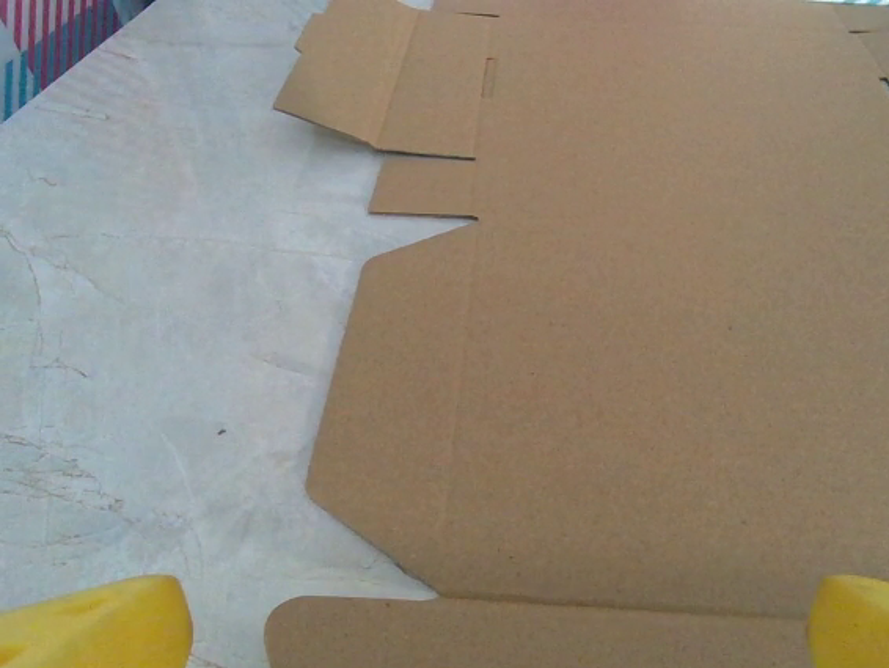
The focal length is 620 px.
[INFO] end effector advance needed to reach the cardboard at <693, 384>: 0.098m
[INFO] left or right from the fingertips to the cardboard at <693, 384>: right
